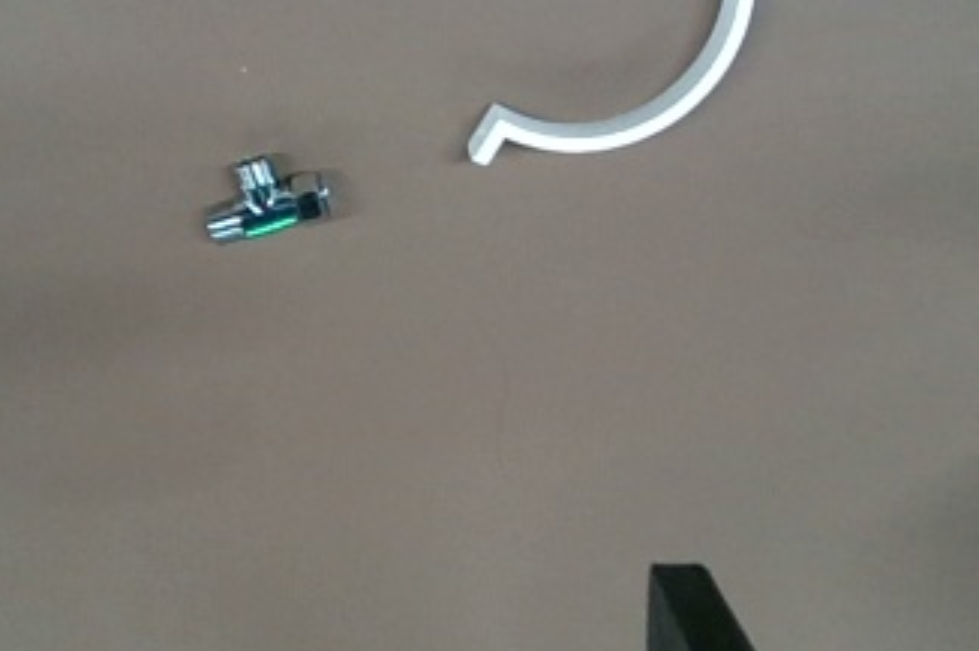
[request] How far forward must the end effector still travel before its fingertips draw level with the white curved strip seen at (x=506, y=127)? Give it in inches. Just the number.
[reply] 15.2
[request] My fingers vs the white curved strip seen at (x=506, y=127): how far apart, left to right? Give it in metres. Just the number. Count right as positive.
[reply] 0.066
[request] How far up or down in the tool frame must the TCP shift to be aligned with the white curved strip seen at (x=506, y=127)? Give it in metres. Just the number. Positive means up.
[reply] 0.042
